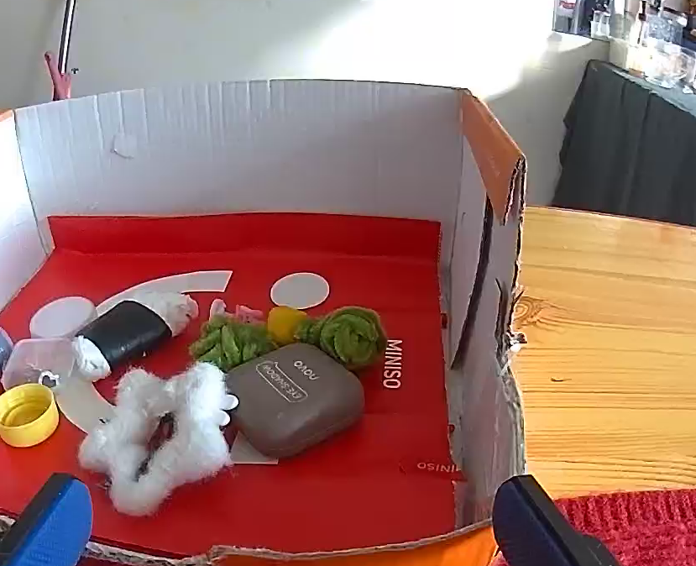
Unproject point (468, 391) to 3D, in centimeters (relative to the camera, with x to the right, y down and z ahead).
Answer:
(5.0, 4.3, 20.5)

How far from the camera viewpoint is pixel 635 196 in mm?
922

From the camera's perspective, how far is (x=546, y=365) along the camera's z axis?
250 millimetres

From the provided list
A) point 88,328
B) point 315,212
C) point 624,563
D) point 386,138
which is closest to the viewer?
point 624,563

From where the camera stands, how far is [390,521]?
0.517 feet

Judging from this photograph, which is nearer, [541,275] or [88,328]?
[88,328]

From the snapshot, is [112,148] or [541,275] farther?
[541,275]

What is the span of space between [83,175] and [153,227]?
0.195 ft

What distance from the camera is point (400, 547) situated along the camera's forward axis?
106 mm

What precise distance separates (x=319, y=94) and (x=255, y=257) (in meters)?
0.105

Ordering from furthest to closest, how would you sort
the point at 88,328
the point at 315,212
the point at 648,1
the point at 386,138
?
the point at 648,1
the point at 315,212
the point at 386,138
the point at 88,328

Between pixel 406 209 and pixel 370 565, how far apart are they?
21.3 centimetres

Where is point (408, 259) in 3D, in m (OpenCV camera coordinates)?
(0.036, -0.014, 0.305)

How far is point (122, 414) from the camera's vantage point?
0.184m

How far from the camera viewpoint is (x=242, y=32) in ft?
3.768

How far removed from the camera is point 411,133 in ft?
0.887

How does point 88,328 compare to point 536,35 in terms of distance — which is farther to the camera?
point 536,35

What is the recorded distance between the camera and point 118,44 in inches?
45.69

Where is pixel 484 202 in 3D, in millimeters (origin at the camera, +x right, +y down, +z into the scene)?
(55, -32, 200)

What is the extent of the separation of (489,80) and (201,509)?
1.247 meters

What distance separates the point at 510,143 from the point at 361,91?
13.3 cm

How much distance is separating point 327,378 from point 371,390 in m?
0.031

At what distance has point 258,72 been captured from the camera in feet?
3.961
